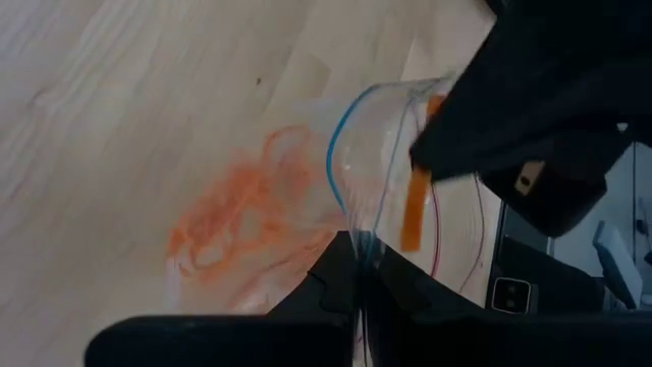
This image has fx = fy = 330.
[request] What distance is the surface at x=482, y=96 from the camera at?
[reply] 114 millimeters
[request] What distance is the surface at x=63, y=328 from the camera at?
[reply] 192 millimeters
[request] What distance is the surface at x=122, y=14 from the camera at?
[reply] 225 millimeters
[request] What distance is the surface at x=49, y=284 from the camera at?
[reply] 190 millimeters
